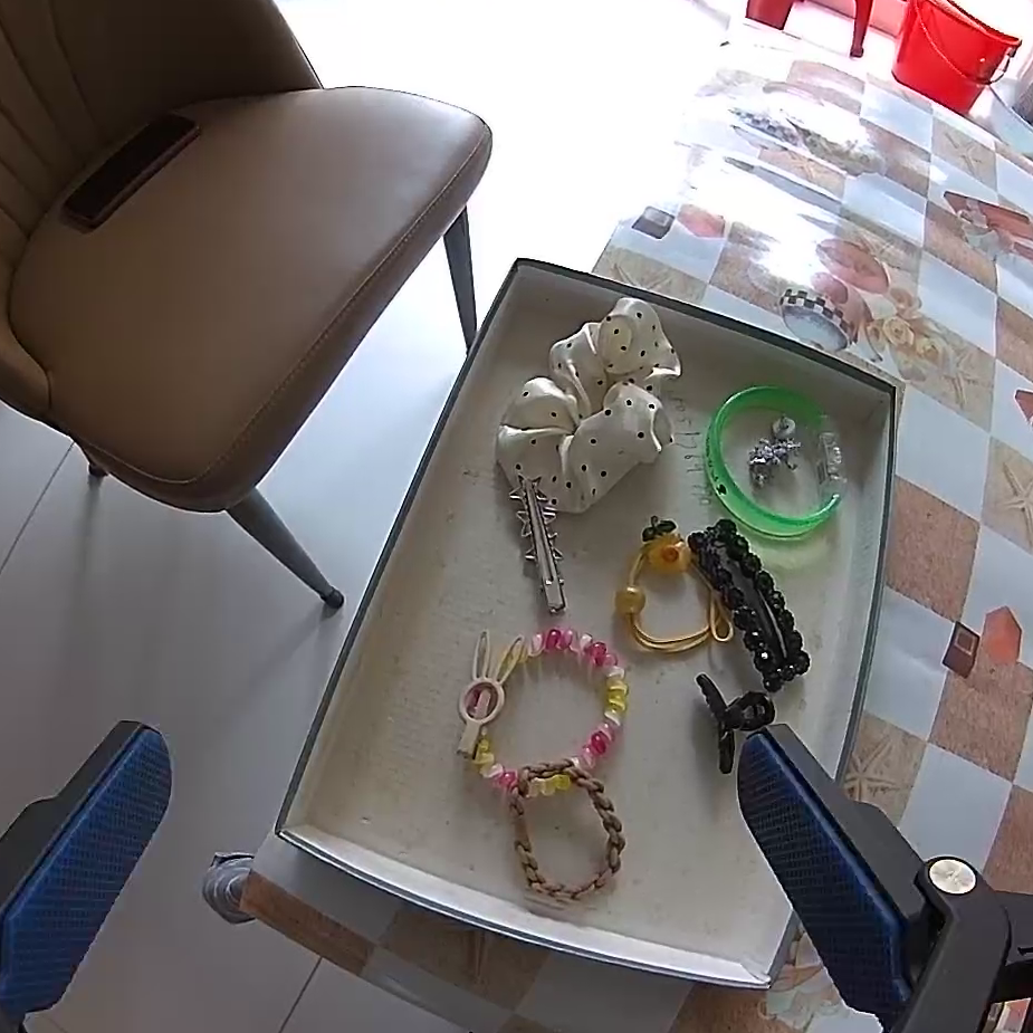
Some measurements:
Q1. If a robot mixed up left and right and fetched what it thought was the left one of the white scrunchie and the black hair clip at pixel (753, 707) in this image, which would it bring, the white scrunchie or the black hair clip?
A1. the black hair clip

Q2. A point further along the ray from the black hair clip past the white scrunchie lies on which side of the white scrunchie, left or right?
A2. left

